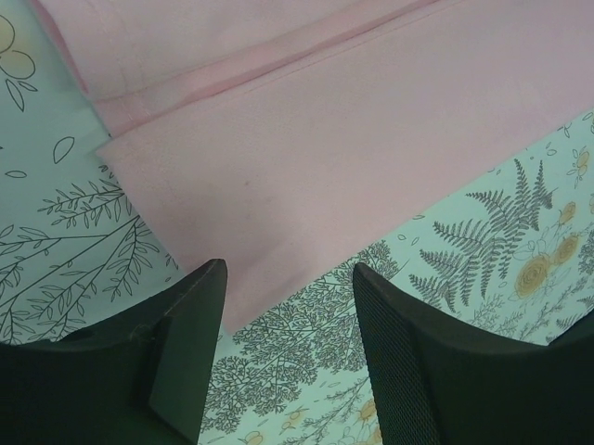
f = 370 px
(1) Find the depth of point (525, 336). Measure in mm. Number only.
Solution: 338
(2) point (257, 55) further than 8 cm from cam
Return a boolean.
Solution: true
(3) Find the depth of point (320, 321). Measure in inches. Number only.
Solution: 8.6
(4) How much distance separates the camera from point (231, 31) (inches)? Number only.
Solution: 5.3
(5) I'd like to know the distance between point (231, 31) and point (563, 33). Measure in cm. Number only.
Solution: 20.3
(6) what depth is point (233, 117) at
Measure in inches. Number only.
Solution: 5.9
